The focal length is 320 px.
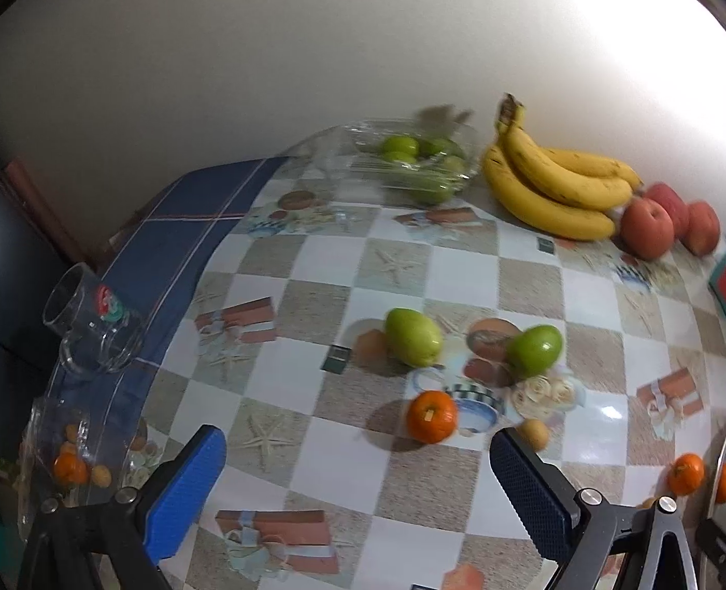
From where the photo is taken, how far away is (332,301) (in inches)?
11.39

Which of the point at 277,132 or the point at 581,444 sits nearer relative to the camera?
the point at 581,444

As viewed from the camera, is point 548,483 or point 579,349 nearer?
point 548,483

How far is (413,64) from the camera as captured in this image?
33.3 centimetres

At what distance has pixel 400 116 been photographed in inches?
15.67

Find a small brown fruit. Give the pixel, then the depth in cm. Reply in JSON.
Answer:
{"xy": [533, 433], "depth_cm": 17.8}

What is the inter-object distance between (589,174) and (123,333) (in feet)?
1.847

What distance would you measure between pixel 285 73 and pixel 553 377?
19.59 inches

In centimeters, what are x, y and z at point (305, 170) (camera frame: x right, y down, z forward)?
(-8.2, -18.6, 44.1)

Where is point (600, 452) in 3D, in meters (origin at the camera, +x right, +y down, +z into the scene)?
(0.188, 0.115, 0.173)

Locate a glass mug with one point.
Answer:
(90, 326)

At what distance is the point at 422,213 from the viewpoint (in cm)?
34.6

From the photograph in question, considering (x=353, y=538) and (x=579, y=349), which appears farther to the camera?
(x=579, y=349)

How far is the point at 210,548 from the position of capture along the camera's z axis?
0.553ft

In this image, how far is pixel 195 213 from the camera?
43.8 centimetres

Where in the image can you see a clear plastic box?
(70, 461)

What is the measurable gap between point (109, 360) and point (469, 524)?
0.401 meters

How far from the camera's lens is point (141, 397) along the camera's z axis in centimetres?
25.9

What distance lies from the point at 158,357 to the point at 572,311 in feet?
1.366

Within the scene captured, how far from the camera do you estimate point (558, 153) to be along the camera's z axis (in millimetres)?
292
